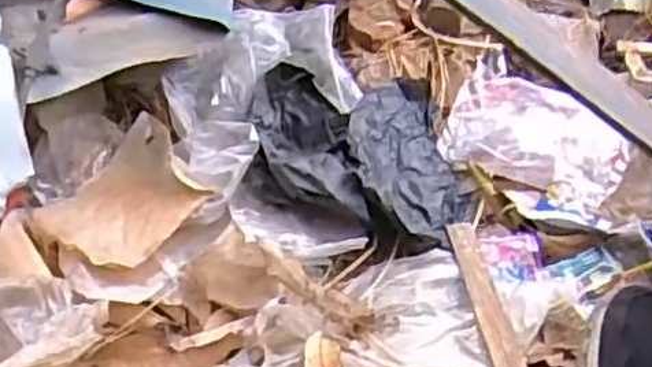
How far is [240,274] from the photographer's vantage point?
0.814m

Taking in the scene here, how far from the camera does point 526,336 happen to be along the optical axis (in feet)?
2.486

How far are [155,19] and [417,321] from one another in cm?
47.7

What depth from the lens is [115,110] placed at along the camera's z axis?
3.431 ft

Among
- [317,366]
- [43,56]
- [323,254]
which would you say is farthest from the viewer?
[43,56]

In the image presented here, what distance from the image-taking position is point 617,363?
25.94 inches

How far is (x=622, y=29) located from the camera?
1.063 metres

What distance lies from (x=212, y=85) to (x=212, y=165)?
14.1 centimetres

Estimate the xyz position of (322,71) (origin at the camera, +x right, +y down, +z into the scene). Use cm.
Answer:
(-0.4, -14.5, 105.2)

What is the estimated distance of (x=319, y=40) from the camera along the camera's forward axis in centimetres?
105.5

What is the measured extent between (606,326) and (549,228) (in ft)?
0.696

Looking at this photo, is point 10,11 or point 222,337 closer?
point 222,337

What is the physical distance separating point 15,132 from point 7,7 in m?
0.239

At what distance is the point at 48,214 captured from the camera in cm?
89.7

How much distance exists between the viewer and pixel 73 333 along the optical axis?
29.25 inches

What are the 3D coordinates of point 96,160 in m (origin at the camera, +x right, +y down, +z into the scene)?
(-0.270, -0.027, 0.975)

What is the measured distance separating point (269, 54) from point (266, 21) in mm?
52

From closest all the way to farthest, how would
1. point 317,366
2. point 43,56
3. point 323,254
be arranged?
point 317,366 < point 323,254 < point 43,56

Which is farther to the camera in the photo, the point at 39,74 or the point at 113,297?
the point at 39,74

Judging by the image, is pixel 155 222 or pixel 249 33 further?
pixel 249 33

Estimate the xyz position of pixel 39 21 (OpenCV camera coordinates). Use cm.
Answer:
(-33.8, -19.2, 97.2)

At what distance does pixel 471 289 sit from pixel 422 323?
0.064 m

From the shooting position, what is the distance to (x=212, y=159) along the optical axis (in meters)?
0.910
